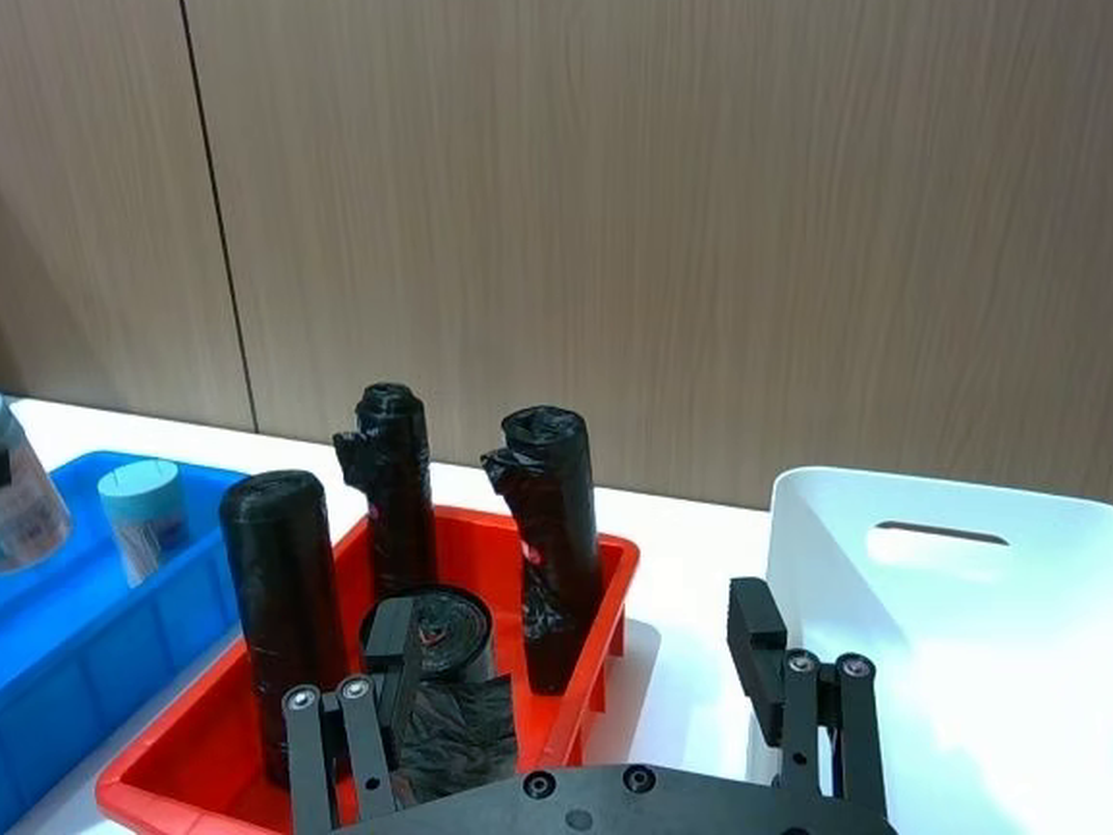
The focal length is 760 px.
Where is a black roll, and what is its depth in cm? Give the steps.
Location: (274, 517)
Endpoints: (243, 633), (340, 619)
Apparent size = √((340 - 243)² + (633 - 619)²) = 98 px
Real size ≈ 4.3 cm
Distance from the camera = focal length × real size / apparent size = 760 × 4.3 / 98 = 33.3 cm
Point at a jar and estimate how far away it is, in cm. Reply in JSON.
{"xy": [12, 525], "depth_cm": 35.1}
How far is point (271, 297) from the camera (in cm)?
69.8
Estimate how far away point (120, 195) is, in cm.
70.4
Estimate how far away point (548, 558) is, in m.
0.41
